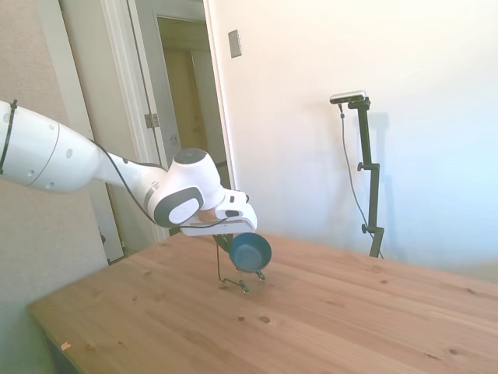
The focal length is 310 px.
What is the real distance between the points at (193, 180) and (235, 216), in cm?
15.0
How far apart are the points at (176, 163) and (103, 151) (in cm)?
13.9
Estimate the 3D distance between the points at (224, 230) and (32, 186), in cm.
43.6
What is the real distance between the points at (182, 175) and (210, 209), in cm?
11.8
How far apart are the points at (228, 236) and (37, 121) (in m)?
0.51
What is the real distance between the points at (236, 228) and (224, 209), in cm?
9.0
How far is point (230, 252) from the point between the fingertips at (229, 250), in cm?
1.5
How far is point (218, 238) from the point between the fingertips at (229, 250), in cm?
7.5
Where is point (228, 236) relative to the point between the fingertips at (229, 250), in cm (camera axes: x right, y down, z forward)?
0.2, -5.0, -6.2
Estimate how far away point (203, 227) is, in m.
0.79
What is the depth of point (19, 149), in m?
0.41
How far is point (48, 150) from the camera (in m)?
0.43
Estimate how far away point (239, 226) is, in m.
0.78
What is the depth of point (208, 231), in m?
0.80
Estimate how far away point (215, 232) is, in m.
0.80
